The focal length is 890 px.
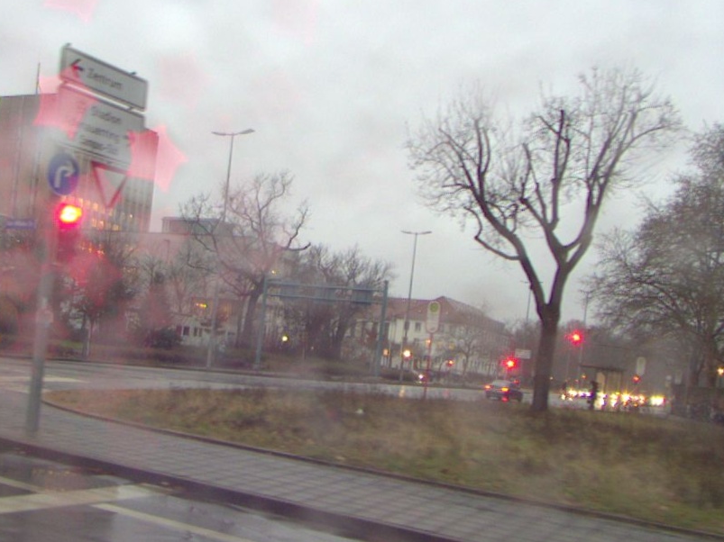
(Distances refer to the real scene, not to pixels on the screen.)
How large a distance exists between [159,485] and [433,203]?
61.8 ft

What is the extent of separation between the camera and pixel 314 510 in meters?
9.08

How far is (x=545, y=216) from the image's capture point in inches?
1191

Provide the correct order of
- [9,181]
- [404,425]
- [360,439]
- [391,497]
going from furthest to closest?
[404,425] > [360,439] > [9,181] > [391,497]

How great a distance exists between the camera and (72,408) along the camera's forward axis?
48.6 feet

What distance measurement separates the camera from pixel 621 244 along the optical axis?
70372 millimetres

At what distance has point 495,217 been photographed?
28.0 m

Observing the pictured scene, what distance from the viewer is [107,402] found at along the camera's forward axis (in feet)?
52.9

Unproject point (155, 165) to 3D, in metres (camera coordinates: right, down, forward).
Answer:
(-3.04, -1.49, 12.94)

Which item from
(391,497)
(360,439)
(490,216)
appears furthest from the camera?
(490,216)

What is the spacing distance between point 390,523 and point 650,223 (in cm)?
5182

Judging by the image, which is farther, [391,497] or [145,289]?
[145,289]

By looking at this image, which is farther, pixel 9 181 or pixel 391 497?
pixel 9 181

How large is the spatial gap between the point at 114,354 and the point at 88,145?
2922 millimetres

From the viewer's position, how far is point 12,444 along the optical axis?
11510 millimetres

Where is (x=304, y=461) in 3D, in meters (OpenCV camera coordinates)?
(-0.81, 2.57, 12.30)

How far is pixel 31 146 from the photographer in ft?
40.1

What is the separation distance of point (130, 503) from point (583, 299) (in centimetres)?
6211

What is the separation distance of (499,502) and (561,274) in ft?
58.8

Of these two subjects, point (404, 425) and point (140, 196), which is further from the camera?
point (404, 425)

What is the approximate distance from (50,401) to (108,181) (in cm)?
495

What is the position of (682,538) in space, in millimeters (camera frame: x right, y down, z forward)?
(3481, 2846, 10102)

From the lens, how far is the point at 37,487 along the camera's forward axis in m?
8.39
